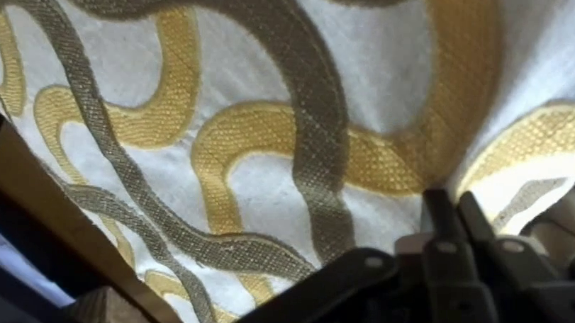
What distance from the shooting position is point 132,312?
4.547ft

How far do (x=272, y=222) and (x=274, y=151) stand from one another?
0.095 ft

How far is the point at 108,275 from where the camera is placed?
1.438 meters

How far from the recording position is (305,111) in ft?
0.545

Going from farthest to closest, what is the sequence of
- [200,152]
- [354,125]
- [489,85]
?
[200,152]
[354,125]
[489,85]

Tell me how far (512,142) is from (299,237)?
0.085 metres

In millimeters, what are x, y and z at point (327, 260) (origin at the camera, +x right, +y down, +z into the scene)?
(15, 36, 189)

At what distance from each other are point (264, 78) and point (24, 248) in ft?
3.767

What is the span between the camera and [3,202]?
3.840 ft

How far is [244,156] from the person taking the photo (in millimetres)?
184

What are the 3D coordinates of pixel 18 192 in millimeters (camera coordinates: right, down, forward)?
(-584, 69, 1220)

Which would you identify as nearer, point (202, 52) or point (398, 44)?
point (398, 44)

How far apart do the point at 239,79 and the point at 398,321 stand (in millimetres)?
93

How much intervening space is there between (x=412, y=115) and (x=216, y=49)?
6.8cm

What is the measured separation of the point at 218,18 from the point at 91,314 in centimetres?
119.3

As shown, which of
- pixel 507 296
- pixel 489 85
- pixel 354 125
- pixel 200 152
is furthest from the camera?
pixel 200 152

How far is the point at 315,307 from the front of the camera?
0.103m

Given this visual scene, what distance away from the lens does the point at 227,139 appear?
0.185m

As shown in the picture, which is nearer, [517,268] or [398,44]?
[517,268]

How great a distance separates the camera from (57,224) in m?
1.306

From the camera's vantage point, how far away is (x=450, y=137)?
14.2 cm

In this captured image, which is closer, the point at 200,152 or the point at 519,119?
the point at 519,119

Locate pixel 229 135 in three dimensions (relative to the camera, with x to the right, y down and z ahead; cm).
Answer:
(-2.0, -0.9, 18.4)
